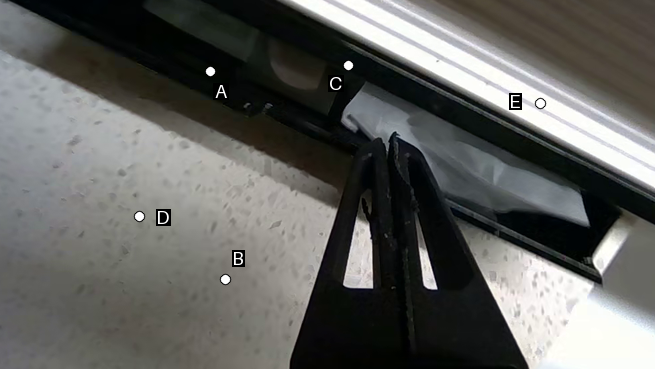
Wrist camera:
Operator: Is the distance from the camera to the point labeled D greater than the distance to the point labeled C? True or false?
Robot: true
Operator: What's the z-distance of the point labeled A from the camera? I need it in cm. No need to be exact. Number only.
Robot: 16
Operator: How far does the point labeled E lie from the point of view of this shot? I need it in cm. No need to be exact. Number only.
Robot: 12
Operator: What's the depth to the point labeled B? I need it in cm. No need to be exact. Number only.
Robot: 21
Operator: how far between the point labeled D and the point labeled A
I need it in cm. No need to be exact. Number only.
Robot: 8
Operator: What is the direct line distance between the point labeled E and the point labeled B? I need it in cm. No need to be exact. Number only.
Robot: 16
